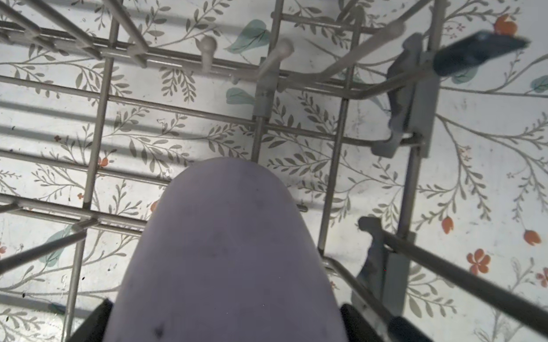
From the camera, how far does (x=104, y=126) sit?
18.3cm

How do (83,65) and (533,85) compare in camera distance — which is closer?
(83,65)

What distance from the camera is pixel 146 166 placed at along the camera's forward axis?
0.189m

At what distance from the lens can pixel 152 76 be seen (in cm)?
18.7

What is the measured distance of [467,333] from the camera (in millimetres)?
229

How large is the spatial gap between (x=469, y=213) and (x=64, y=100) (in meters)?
0.284

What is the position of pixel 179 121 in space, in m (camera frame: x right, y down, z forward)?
(-0.065, -0.031, 0.192)

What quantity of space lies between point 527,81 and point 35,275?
14.03 inches

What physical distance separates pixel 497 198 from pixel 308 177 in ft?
0.421

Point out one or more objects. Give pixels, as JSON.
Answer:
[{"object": "lavender cup", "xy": [222, 259]}]

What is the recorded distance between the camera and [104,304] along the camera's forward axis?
0.086 meters

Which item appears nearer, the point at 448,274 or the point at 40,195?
the point at 448,274

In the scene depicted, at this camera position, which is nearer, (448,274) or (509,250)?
(448,274)

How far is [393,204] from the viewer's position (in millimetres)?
218

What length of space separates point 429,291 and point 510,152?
10.4 centimetres

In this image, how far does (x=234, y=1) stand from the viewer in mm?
194

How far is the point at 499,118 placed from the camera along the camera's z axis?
227 mm

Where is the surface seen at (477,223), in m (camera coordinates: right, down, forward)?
(0.134, 0.032, 0.228)
